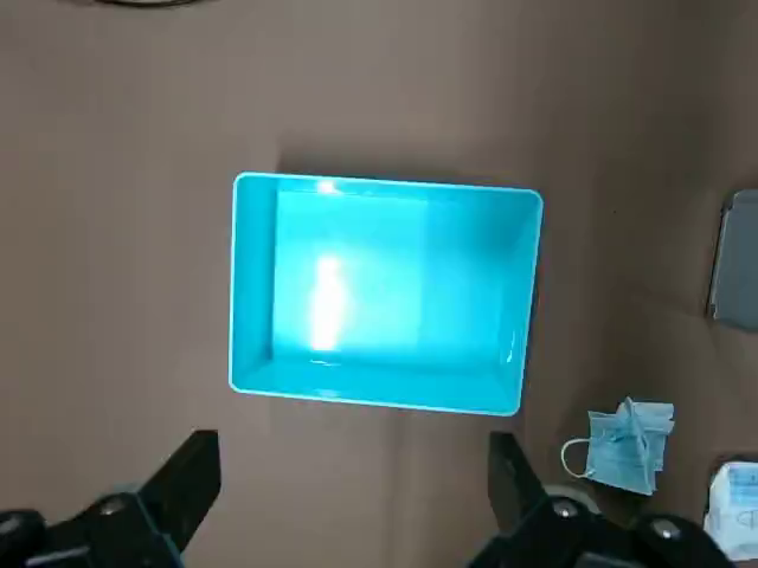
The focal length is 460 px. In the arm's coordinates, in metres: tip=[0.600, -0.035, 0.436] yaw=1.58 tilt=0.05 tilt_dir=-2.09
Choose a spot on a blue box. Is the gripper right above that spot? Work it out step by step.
Blue box: at (380, 393)
Where the gripper would land: (395, 295)
Gap right in the image ≈ -0.015 m
Gap up in the image ≈ -0.104 m
Image right, in the arm's axes = (cos(yaw), sin(yaw)) = (cos(1.58), sin(1.58)) = (-0.009, 1.000)
Image up, in the arm's axes = (-sin(yaw), cos(yaw)) = (-1.000, -0.009)
Move = gap right × image right + gap up × image up = -0.015 × (-0.009, 1.000) + (-0.104) × (-1.000, -0.009) = (0.104, -0.014) m
New position = tip + move = (0.600, -0.035) + (0.104, -0.014) = (0.704, -0.049) m
Distance to move = √(0.104² + (-0.014)²) = 0.105 m
Lined up (within 0.02 m)? 0.105 ≥ 0.02, so no
